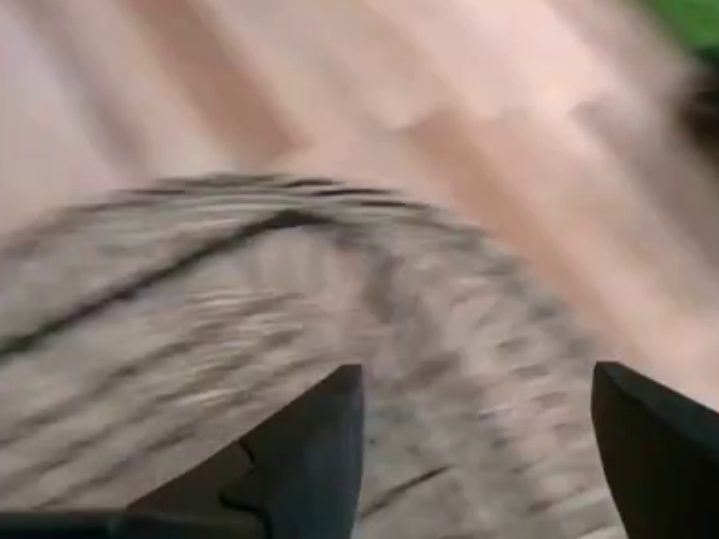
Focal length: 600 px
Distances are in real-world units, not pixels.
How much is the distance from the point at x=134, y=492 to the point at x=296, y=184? 164 mm
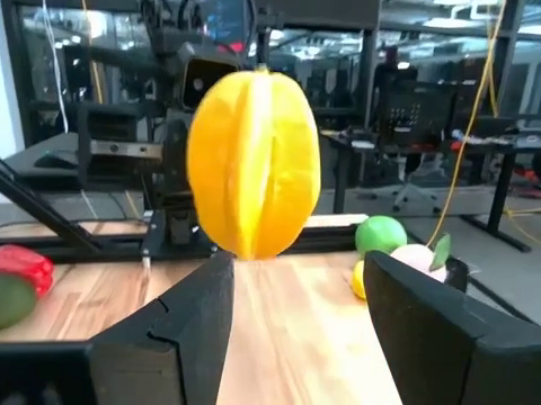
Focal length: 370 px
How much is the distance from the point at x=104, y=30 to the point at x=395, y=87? 2446 mm
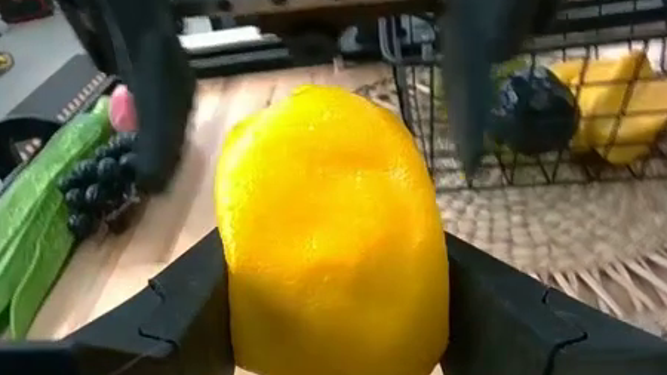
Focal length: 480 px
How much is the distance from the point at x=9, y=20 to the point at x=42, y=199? 5045 mm
